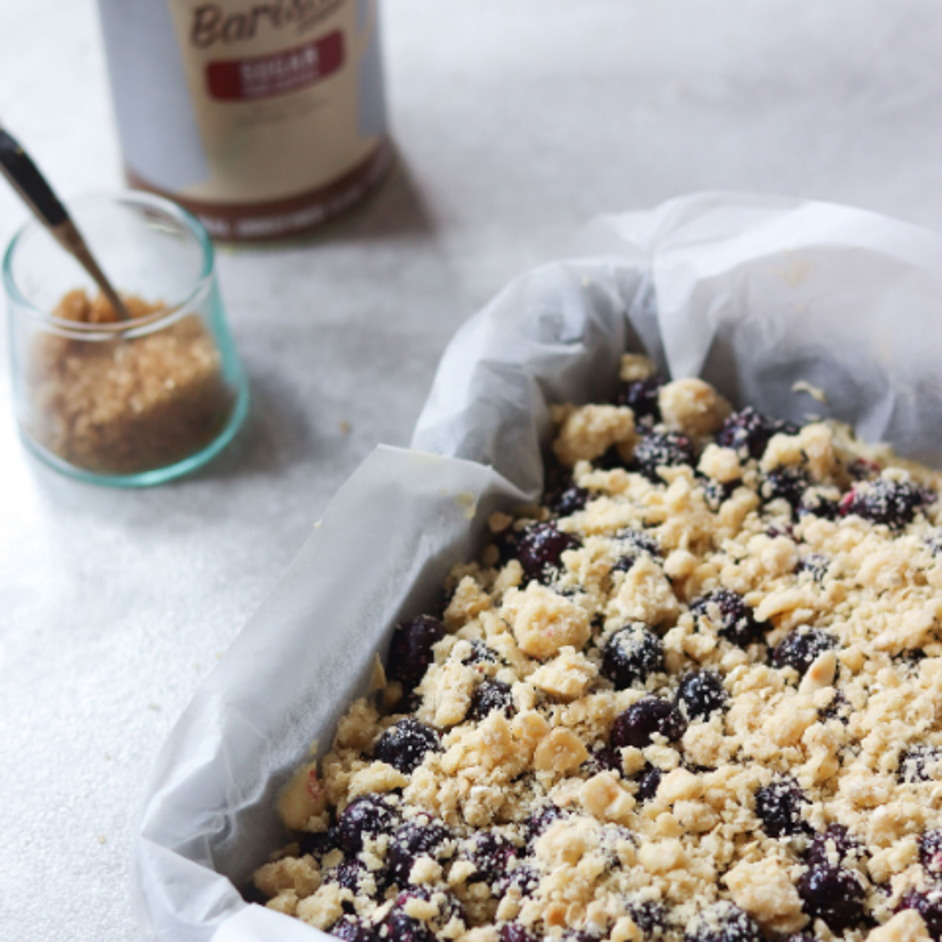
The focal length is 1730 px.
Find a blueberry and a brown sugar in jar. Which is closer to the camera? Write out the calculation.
Blueberry: pixel (884, 503), depth ≈ 41.5 cm
Brown sugar in jar: pixel (126, 389), depth ≈ 45.9 cm
Depths: 41.5 < 45.9
Answer: blueberry
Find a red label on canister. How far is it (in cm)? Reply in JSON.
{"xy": [275, 71], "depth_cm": 48.2}
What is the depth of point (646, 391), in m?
0.447
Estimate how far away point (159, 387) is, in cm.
46.1
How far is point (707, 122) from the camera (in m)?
0.580
